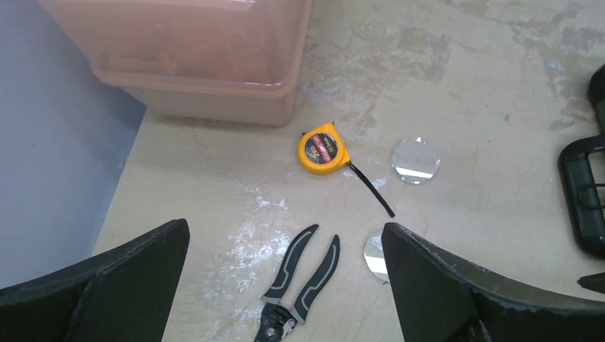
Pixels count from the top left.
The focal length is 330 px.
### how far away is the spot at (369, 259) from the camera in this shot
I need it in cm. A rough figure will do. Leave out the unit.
38

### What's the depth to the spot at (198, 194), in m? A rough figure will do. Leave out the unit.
0.41

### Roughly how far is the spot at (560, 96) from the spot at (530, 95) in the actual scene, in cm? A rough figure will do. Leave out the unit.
4

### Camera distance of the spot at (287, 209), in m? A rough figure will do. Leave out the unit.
0.40

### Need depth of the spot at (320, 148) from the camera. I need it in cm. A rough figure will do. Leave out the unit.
40

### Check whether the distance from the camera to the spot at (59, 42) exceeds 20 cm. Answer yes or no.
yes

